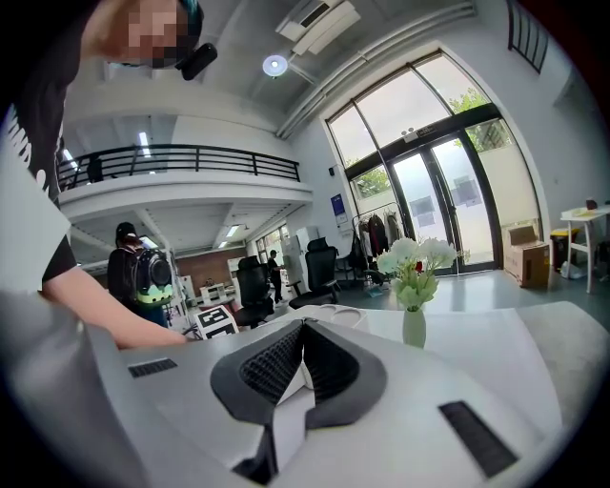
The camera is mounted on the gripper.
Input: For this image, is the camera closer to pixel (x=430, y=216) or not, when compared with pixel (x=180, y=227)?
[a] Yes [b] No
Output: [a] Yes
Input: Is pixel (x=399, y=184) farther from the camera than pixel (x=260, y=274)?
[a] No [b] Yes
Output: [b] Yes
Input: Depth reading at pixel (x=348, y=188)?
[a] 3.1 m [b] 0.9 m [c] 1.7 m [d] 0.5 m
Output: [a] 3.1 m
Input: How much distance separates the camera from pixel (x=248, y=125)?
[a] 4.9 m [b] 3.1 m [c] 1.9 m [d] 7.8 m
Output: [b] 3.1 m
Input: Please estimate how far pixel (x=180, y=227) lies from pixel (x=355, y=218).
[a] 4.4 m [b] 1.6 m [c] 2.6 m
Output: [a] 4.4 m
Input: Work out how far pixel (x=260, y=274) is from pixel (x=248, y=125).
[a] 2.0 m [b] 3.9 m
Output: [b] 3.9 m
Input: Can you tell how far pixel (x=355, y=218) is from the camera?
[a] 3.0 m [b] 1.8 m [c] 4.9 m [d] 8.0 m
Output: [a] 3.0 m
